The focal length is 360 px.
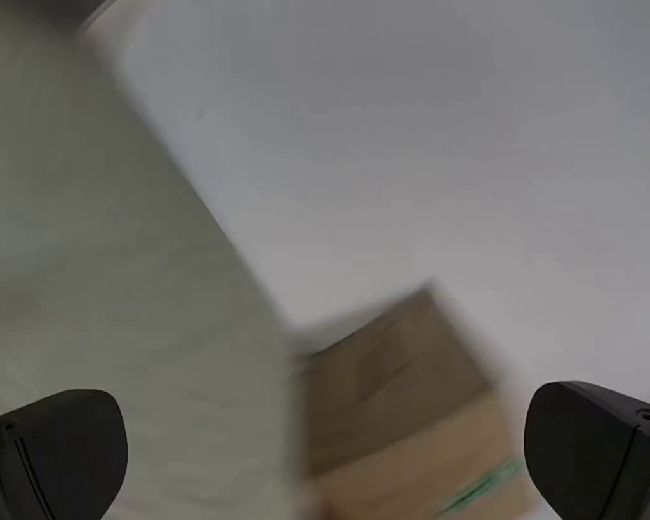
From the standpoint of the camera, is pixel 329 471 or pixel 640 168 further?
pixel 640 168

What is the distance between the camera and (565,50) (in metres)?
0.993

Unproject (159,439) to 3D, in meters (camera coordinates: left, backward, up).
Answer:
(0.239, -0.459, -0.270)

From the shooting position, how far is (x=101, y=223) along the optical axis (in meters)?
0.553

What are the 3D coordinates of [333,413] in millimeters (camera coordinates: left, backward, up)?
(-21, -898, -403)

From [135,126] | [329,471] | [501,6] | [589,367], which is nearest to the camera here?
[329,471]

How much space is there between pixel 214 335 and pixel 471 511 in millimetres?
764

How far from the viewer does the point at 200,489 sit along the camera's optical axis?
482mm

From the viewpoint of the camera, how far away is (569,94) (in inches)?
40.67

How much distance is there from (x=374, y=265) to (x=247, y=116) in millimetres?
642

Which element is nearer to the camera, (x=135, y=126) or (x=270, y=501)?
(x=270, y=501)

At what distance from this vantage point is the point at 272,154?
1112 millimetres

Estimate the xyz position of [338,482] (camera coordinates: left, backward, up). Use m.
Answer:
(-0.027, -0.700, -0.486)

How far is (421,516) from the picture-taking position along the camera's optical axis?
72.3cm

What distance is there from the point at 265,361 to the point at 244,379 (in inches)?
6.58

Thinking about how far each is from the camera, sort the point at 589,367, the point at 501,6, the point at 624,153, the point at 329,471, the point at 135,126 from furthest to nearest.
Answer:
the point at 589,367
the point at 624,153
the point at 501,6
the point at 135,126
the point at 329,471

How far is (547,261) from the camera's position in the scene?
1.174 meters

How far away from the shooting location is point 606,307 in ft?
3.966

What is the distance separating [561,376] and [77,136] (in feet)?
5.917

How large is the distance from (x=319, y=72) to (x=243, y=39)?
287 millimetres

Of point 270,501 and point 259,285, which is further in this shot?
point 259,285

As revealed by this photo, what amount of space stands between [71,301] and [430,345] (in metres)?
0.860

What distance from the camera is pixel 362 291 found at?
1.211m
